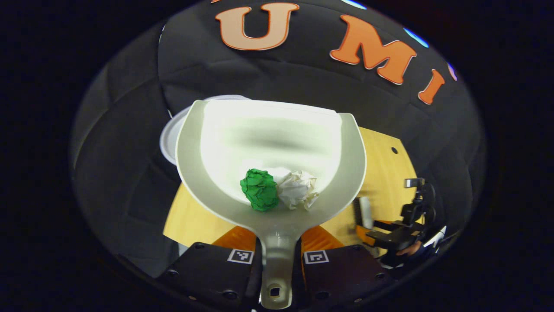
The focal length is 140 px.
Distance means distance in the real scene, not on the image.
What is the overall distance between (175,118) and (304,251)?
0.33 meters

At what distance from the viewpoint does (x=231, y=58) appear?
0.27 metres

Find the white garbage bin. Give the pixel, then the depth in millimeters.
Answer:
(170,136), 233 millimeters

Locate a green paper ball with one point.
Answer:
[259, 190]

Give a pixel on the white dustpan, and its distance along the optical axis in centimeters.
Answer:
(225,173), 13.4 centimeters

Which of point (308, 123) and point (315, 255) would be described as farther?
point (308, 123)

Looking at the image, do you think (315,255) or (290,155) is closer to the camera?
(315,255)

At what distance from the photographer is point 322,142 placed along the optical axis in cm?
14.6

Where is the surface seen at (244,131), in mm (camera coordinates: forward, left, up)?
(138, 33, 32)

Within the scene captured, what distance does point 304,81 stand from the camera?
0.33 m

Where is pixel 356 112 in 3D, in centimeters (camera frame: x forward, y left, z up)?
(40.4, -28.2, 18.0)

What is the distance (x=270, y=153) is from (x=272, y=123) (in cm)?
3.5

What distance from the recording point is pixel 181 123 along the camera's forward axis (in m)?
0.24

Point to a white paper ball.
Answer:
(297, 189)

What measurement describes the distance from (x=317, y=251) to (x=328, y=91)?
43.0 cm

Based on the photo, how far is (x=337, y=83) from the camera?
1.047 feet

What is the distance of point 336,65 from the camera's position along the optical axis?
267 millimetres

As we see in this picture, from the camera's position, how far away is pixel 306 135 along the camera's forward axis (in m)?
0.14

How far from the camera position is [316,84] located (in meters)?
0.34

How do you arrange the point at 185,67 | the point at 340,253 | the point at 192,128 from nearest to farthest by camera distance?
the point at 340,253 → the point at 192,128 → the point at 185,67

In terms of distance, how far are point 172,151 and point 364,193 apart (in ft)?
1.59
